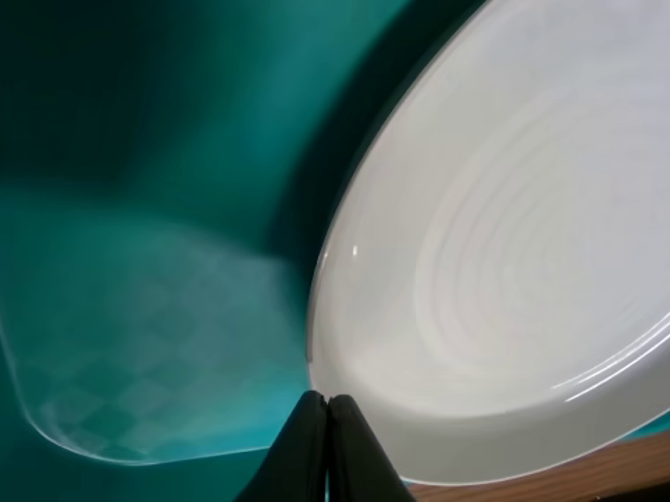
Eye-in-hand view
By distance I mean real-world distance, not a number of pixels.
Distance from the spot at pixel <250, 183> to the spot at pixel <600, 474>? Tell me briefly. ~0.283 metres
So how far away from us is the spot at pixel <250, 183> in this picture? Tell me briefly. Roughly 0.102 metres from the viewpoint.
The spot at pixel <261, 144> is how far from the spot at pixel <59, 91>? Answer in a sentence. It comes to 0.039 metres.
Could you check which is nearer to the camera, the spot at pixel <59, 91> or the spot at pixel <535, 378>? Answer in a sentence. That's the spot at pixel <59, 91>.
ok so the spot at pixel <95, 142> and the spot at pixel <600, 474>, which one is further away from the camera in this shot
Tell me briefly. Farther: the spot at pixel <600, 474>
